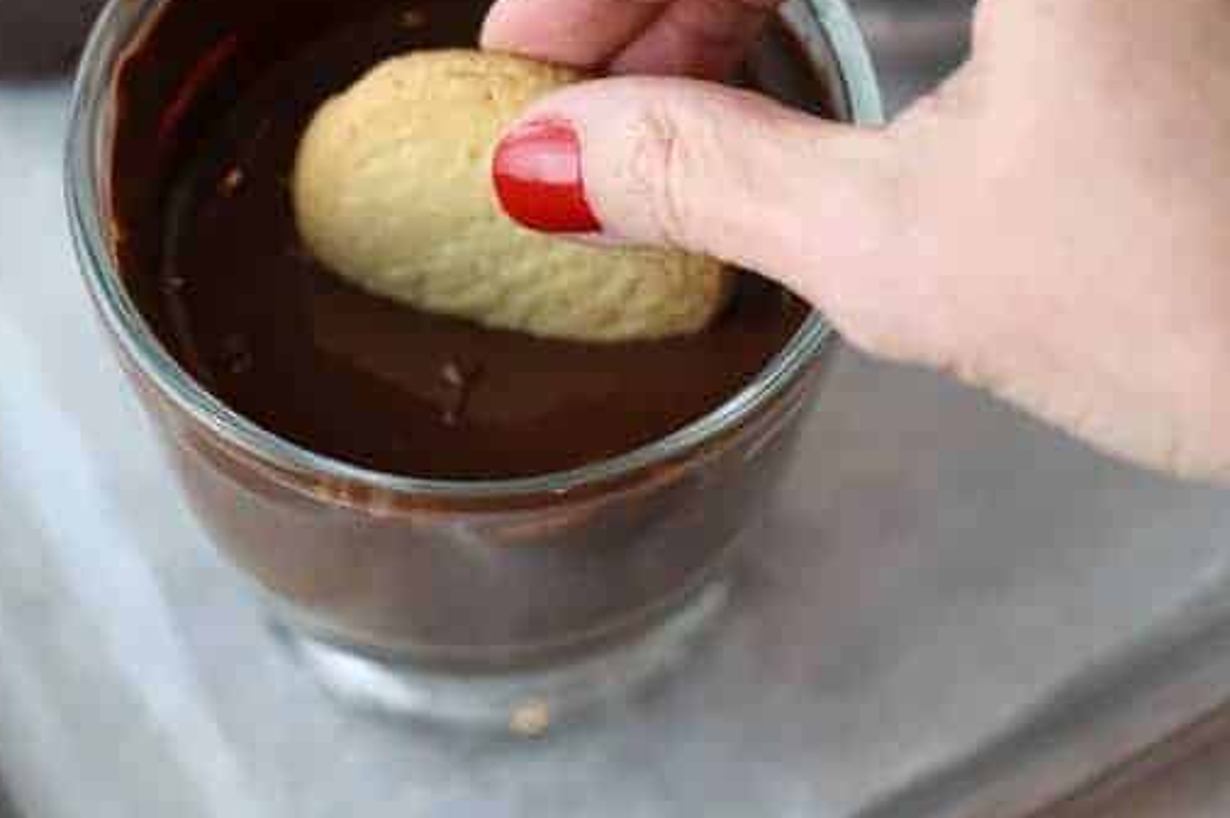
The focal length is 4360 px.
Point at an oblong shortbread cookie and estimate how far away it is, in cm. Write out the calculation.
Location: (454, 222)
Edge pixels: (312, 120), (697, 329)
Size in pixels = sqrt((697 - 312)^2 + (329 - 120)^2) = 438 px
Physical size: about 5.3 cm
Depth = focal length * physical size / size in pixels = 4360 * 5.3 / 438 = 52.8 cm
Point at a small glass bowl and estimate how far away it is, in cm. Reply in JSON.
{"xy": [420, 539], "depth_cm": 51.4}
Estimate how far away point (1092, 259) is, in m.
0.446
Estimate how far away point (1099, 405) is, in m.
0.453
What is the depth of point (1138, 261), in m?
0.444
